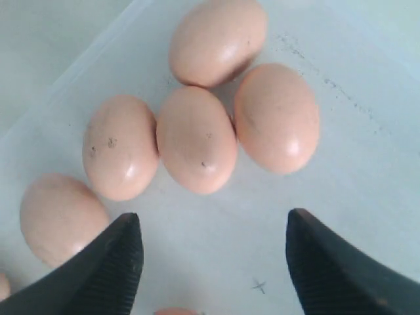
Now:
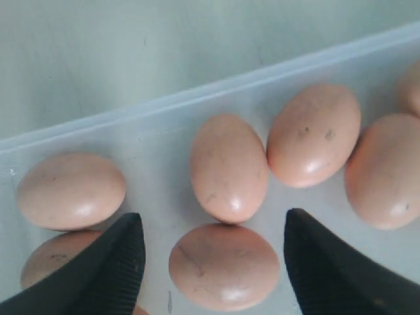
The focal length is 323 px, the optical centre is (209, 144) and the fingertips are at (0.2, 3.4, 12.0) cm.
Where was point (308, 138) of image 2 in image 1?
[98, 154]
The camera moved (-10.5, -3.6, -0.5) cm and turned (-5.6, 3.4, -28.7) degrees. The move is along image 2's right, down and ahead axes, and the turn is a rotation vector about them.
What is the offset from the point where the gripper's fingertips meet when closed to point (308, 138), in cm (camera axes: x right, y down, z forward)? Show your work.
Match in image 1: (98, 154)
Lens distortion: small
With the camera's turn undone = (98, 154) rotated by (5.6, -3.4, 28.7) degrees = (93, 62)
Parallax in x = 93 - 308 = -215 px
Pixels from centre = 93 - 209 = -116 px
Depth = (focal length * move right - pixels from centre * move ahead) / parallax = (323 * (-10.5) - (-116) * (-0.5)) / (-215) = (-3391.5 - 58) / (-215) = -3449.5 / (-215) = 16.0 cm
Right of the camera = (x - centre x) * depth / focal length = (308 - 209) * 16.0 / 323 = 4.9 cm
Down from the camera = (y - centre y) * depth / focal length = (138 - 144) * 16.0 / 323 = -0.3 cm
Offset = (right, down, depth) - fingertips = (4.9, -0.3, 16.0) - (0.2, 3.4, 12.0) = (4.7, -3.7, 4.0) cm
If I closed now, would that point be between the fingertips? no
